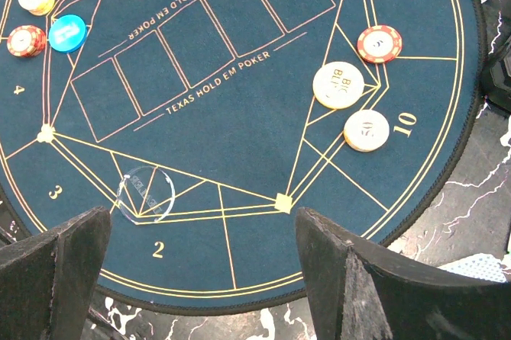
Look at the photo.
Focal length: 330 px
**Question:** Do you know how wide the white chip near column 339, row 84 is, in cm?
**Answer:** Probably around 5.0 centimeters.

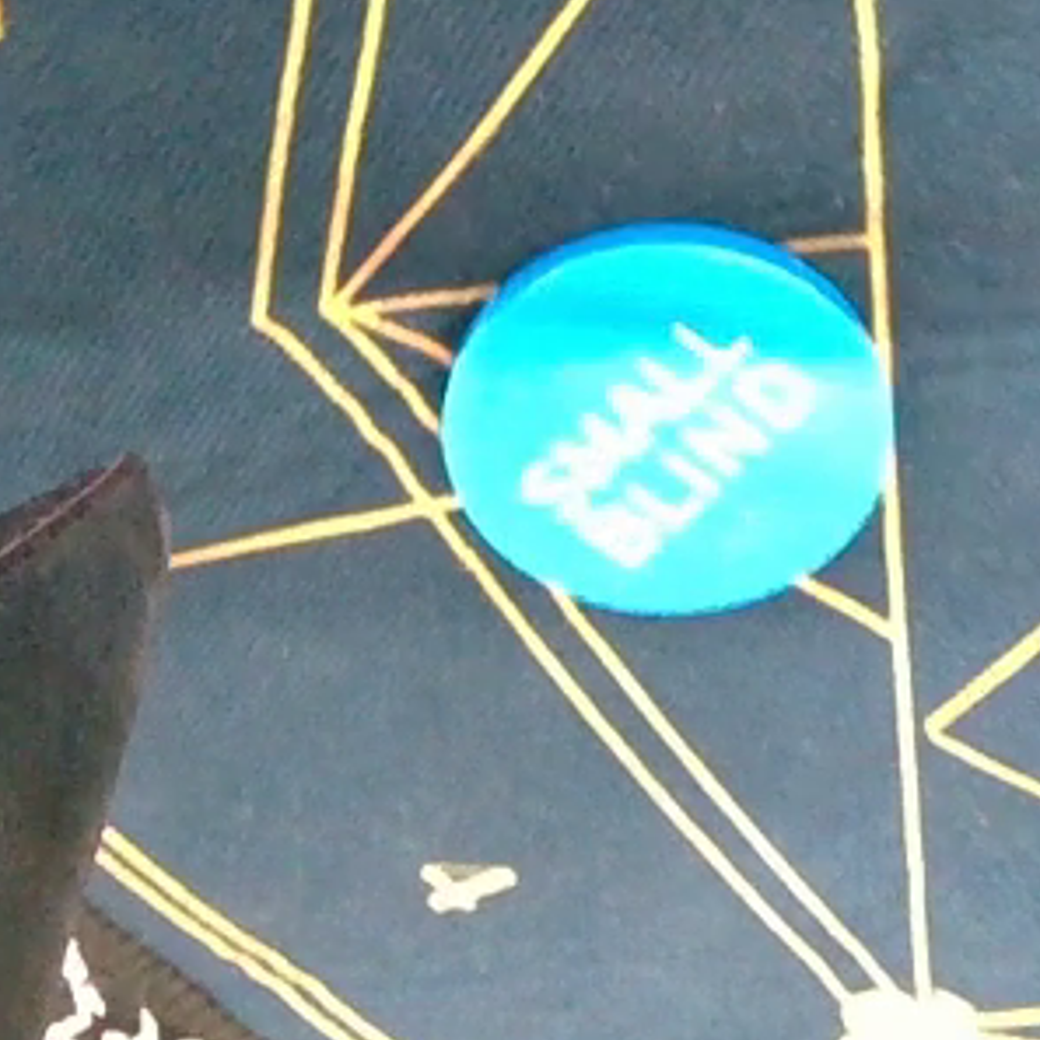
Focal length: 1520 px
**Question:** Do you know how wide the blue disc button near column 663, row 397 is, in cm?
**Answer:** Probably around 5.0 centimeters.

